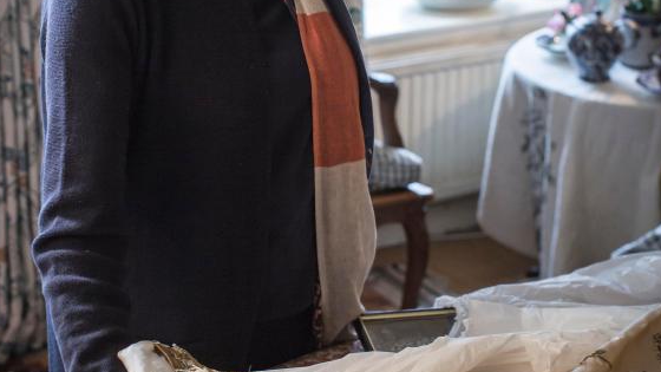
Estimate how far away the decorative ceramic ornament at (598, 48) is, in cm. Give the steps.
Endpoints: (595, 13), (595, 84)
Physical span ≈ 18.1 cm
Apparent span = 84 - 13 = 71 px
Focal length ≈ 1220 px
Distance = focal length * physical span / apparent span = 1220 * 18.1 / 71 = 311.0 cm
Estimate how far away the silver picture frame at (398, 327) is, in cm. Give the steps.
Endpoints: (354, 329), (455, 322)
Physical span ≈ 11.1 cm
Apparent span = sqrt((455 - 354)^2 + (329 - 322)^2) = 101 px
Distance = focal length * physical span / apparent span = 1220 * 11.1 / 101 = 134.1 cm
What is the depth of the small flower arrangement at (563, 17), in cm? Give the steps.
Endpoints: (578, 4), (550, 34)
Physical span ≈ 11.4 cm
Apparent span = sqrt((578 - 550)^2 + (34 - 4)^2) = 41 px
Distance = focal length * physical span / apparent span = 1220 * 11.4 / 41 = 339.2 cm
